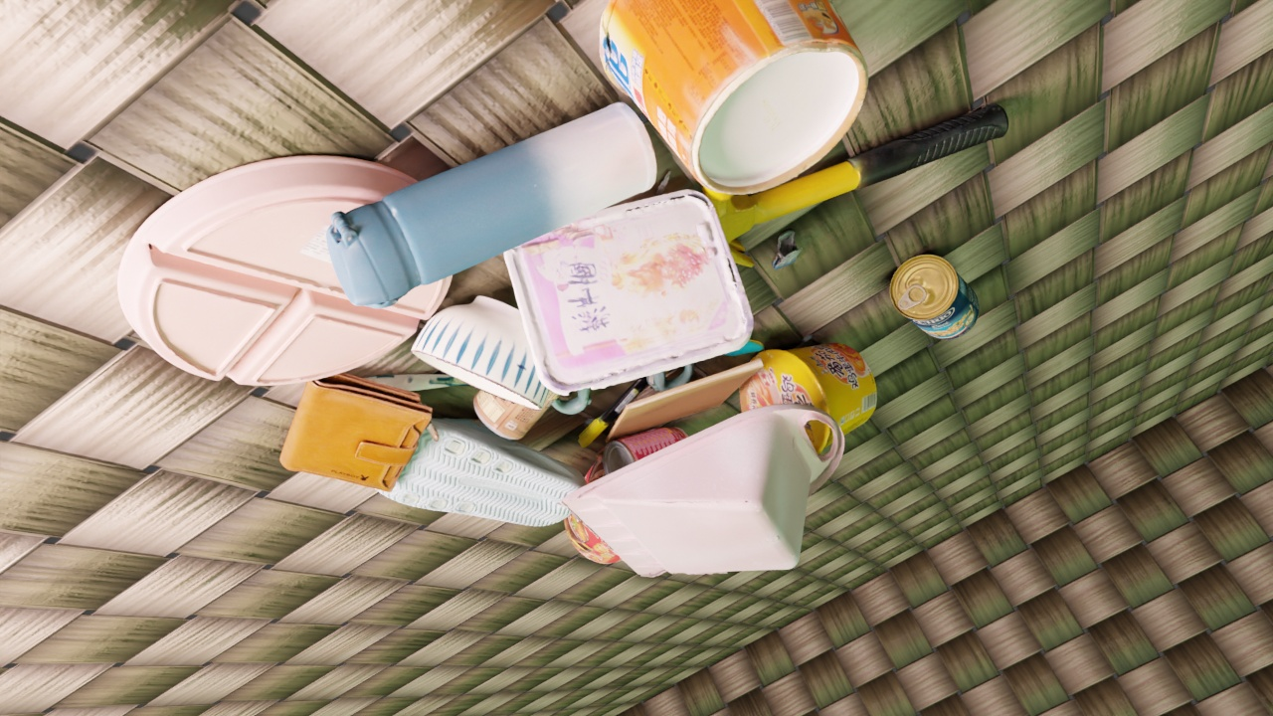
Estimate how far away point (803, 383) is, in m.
1.03
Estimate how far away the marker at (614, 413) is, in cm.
102.9
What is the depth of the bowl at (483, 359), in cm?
74.9
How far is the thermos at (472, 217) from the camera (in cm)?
60.2
